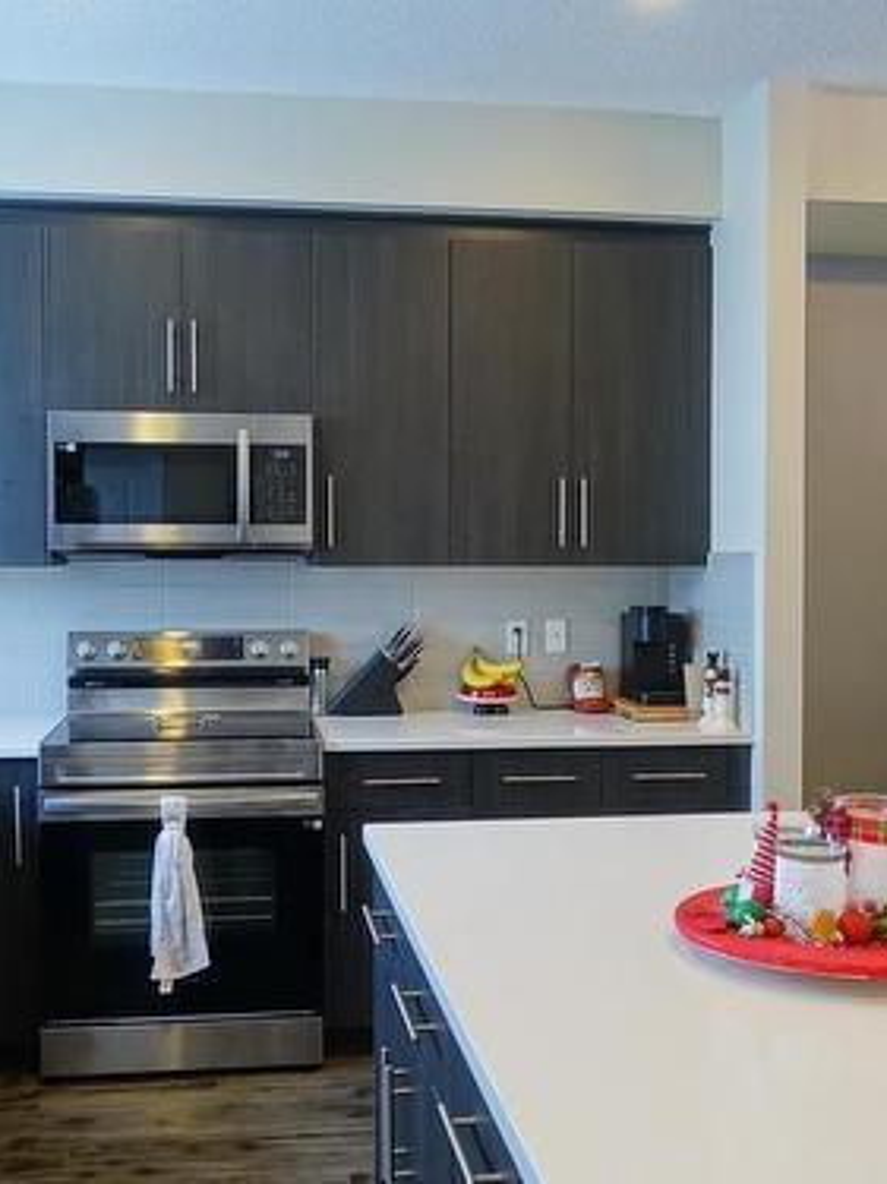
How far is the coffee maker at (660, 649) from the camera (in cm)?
366.2
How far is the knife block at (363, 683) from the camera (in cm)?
358.4
